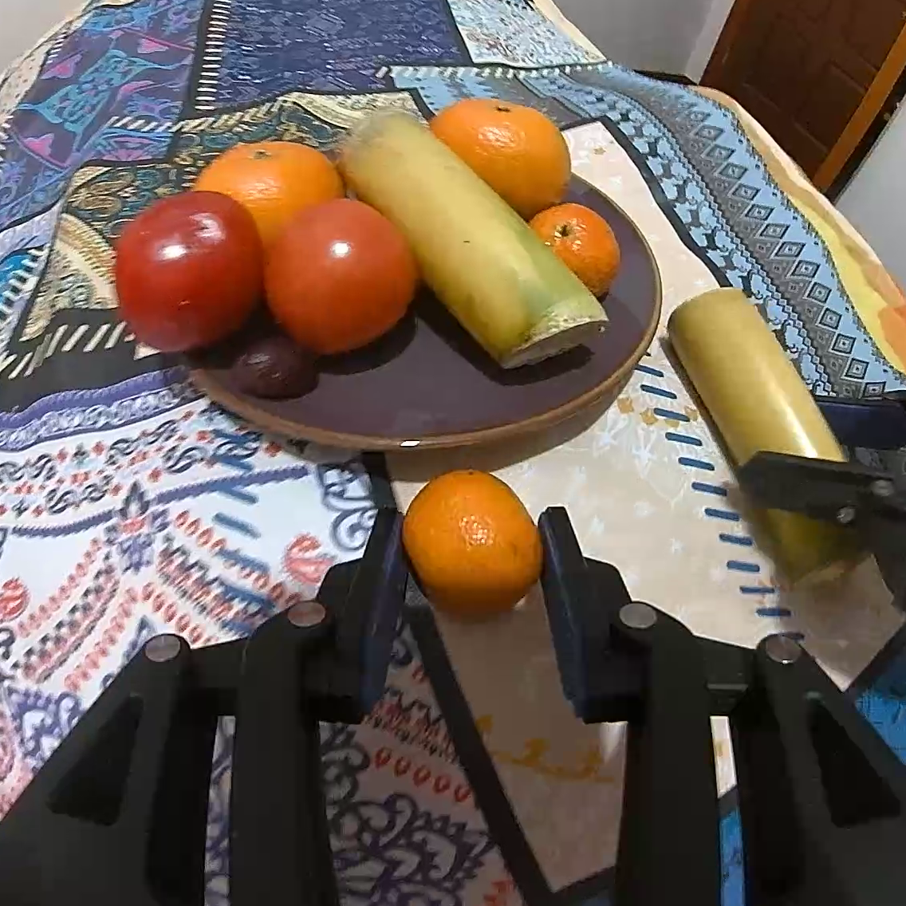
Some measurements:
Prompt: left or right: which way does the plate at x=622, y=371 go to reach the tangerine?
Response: left

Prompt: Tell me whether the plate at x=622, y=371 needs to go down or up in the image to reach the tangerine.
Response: down

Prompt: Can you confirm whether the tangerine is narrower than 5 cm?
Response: yes

